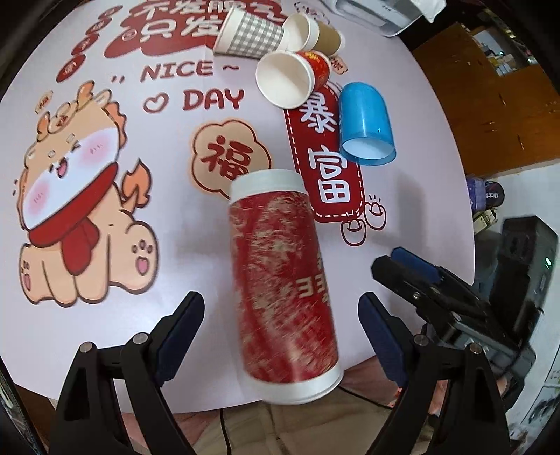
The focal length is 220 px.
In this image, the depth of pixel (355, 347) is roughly 246 mm.
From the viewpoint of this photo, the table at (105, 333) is 148 mm away.
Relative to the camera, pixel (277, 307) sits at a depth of 122 mm.
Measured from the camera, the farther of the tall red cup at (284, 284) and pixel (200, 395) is pixel (200, 395).
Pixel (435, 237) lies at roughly 325 mm from the camera.
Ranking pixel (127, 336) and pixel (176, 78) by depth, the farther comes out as pixel (176, 78).
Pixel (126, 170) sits 167 mm from the camera.
